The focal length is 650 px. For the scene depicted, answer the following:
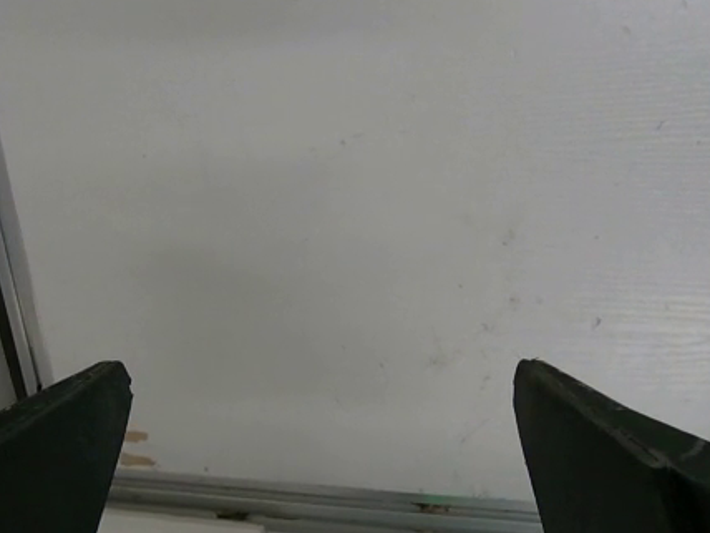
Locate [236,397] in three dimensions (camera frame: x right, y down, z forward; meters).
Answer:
(-0.072, 0.080, 0.390)

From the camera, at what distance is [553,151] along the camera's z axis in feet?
1.026

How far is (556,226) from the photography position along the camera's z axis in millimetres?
325

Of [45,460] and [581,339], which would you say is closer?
[45,460]

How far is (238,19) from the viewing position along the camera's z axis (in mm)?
323

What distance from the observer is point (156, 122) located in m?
0.346

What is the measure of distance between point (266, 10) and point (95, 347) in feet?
0.737

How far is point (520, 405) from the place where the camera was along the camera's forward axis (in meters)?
0.145

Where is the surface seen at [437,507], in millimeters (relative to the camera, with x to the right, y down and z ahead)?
(50, 147, 389)

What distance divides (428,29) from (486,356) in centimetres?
16.9

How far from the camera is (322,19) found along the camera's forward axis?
31.6cm

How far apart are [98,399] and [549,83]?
0.249 m

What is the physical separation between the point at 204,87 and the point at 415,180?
4.64 inches

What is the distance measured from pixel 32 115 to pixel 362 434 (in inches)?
10.24

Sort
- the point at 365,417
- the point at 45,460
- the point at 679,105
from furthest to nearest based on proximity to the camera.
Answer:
the point at 365,417 > the point at 679,105 > the point at 45,460

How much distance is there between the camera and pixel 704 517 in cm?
7.1

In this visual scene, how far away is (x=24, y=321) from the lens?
0.440m

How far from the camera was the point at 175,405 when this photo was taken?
400 mm

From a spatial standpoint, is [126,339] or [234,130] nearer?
[234,130]

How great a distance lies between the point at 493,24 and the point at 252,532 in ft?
1.083

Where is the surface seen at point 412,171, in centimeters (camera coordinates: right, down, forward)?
(2.9, -4.7, 33.0)

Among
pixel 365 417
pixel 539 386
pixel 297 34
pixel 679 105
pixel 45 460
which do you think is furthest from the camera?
pixel 365 417

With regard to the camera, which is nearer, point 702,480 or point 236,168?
point 702,480
